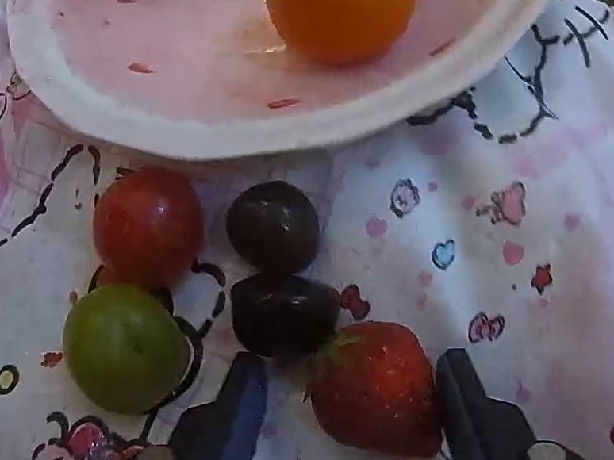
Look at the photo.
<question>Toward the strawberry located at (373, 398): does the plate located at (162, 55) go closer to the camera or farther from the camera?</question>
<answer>Closer.</answer>
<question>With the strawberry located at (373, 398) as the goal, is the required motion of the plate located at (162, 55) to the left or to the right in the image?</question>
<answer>Right.</answer>
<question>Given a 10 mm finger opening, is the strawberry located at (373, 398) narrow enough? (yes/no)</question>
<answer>No.</answer>
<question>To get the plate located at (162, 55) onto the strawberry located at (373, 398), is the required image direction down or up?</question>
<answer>Down.</answer>
